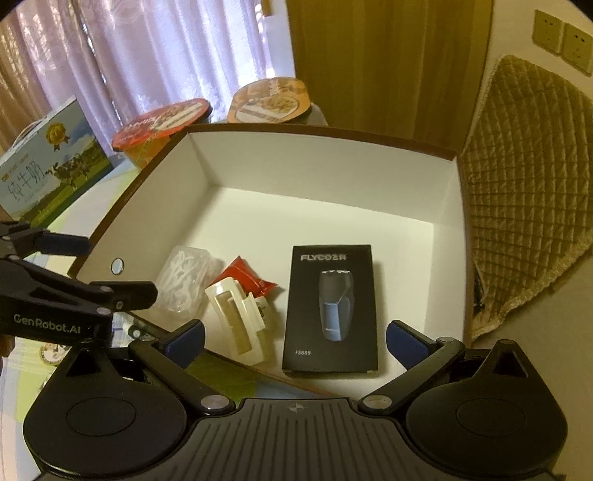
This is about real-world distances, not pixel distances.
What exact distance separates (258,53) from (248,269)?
119.8 cm

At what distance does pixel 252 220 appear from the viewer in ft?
1.189

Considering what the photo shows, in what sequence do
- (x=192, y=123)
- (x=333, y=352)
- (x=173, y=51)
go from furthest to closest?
1. (x=173, y=51)
2. (x=192, y=123)
3. (x=333, y=352)

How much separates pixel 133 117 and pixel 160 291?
1.341 m

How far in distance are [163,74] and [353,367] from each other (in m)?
1.451

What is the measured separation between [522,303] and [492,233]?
190mm

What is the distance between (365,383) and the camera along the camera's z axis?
22.5 centimetres

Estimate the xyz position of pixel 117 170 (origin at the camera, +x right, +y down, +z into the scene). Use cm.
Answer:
(-39.7, -19.1, 50.4)

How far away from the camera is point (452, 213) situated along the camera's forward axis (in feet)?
0.775

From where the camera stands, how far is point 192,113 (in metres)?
0.401

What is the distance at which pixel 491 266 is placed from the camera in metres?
0.567

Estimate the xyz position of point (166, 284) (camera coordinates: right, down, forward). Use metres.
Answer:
(-0.149, 0.033, 0.294)

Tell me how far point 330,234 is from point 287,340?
15.4 cm

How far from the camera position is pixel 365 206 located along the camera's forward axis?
34.4cm

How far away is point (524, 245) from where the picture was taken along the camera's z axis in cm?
43.9

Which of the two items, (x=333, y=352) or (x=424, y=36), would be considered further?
(x=424, y=36)

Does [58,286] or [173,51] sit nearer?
[58,286]

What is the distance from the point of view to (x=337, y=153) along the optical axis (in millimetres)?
289

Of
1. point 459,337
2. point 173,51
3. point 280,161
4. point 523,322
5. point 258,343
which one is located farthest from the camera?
point 173,51

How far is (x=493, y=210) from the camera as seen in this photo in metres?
0.534

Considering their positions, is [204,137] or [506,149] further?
[506,149]

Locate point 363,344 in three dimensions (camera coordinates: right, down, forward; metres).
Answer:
(0.056, 0.072, 0.213)

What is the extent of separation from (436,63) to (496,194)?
0.342 metres
